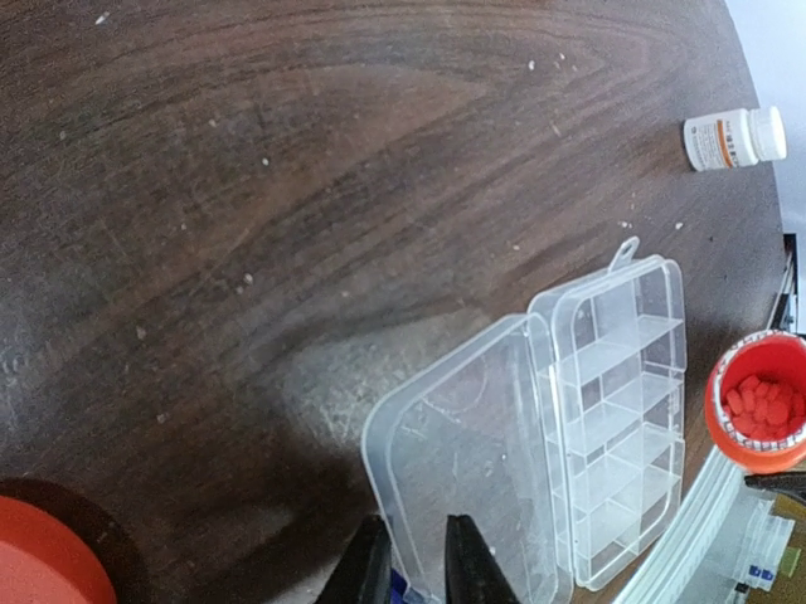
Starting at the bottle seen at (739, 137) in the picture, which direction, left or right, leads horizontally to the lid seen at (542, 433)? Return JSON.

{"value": "left"}

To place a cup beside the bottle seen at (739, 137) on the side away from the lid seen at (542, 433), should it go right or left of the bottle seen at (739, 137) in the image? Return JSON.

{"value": "right"}

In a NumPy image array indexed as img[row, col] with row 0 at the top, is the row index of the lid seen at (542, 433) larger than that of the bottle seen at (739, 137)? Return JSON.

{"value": "yes"}

